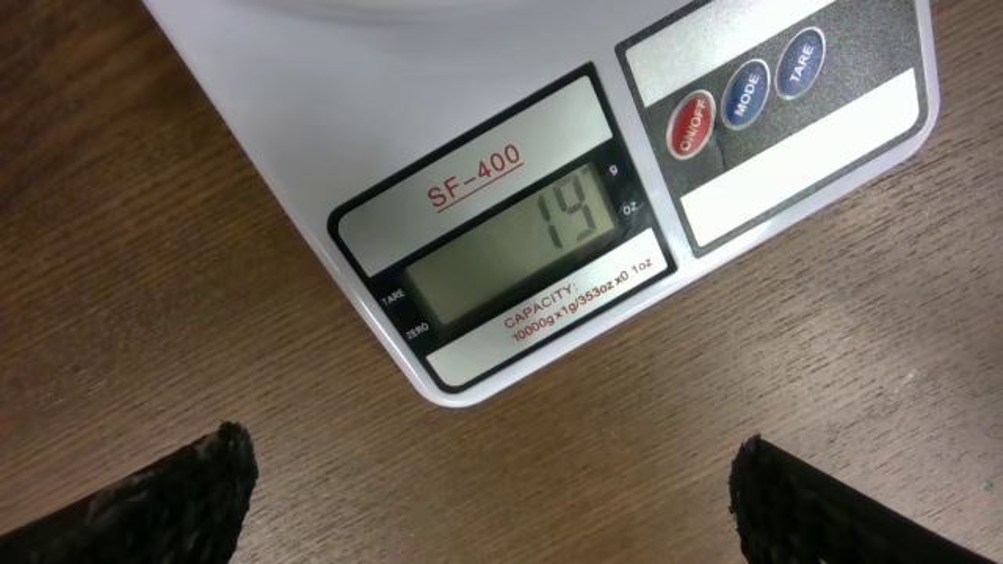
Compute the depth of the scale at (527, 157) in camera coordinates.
11 cm.
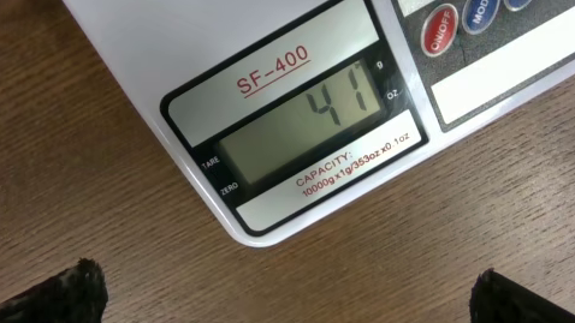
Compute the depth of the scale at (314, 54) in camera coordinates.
11 cm.
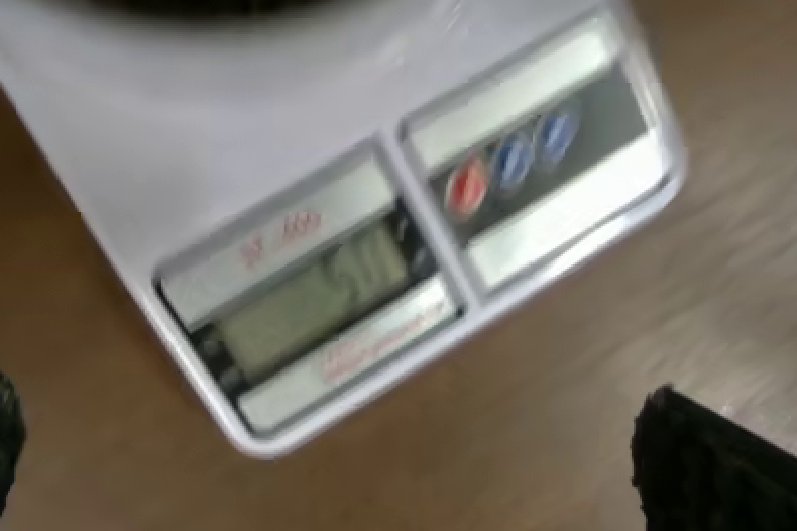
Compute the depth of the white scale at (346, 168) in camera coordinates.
17 cm.
